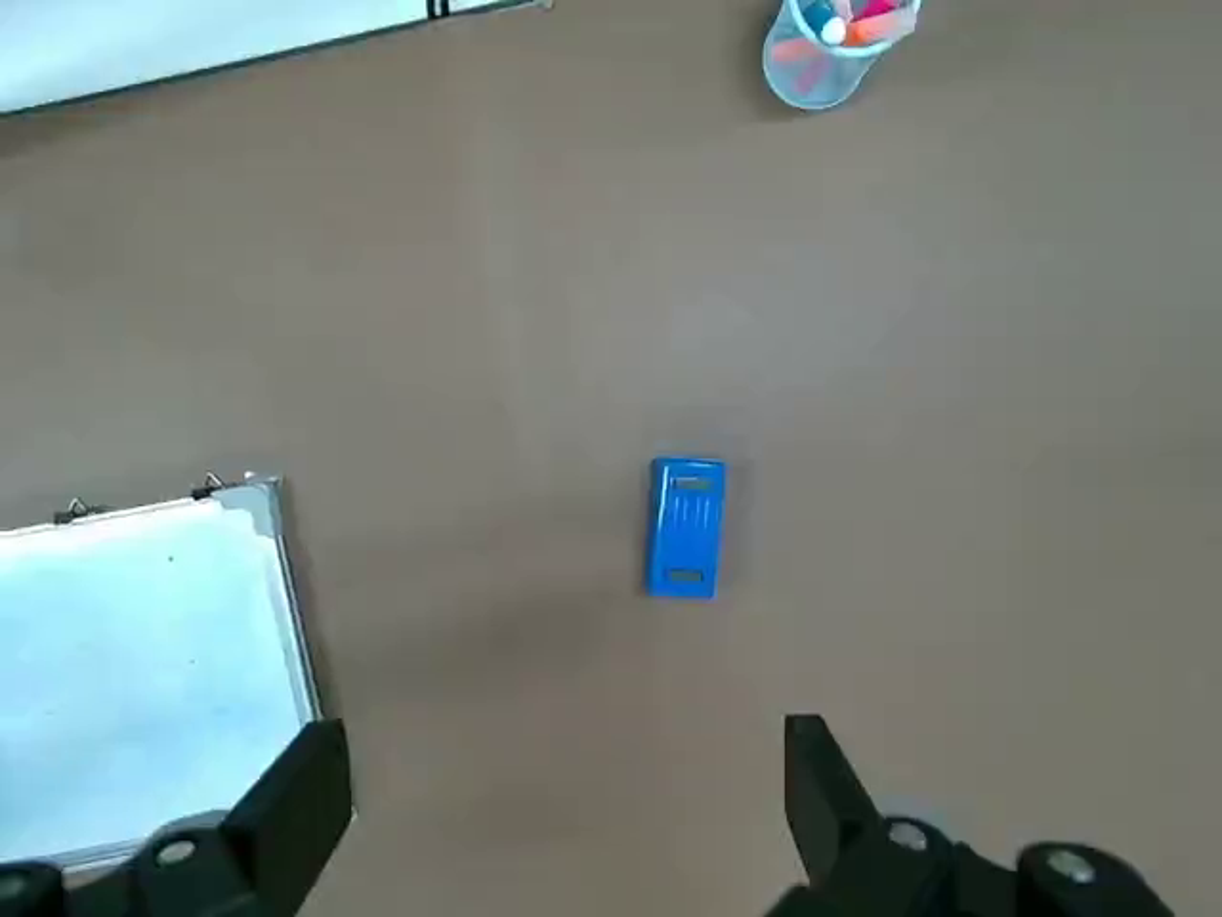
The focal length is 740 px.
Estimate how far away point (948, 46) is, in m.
0.571
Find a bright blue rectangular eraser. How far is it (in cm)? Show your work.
Pixel: (690, 486)
Edge pixels: (682, 596), (689, 458)
Span in the image = sqrt((689 - 682)**2 + (596 - 458)**2) = 138 px
Real span ~ 10.7 cm
Depth = focal length * real span / span in the image = 740 * 10.7 / 138 = 57.4 cm
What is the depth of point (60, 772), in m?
0.626
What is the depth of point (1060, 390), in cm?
58.9
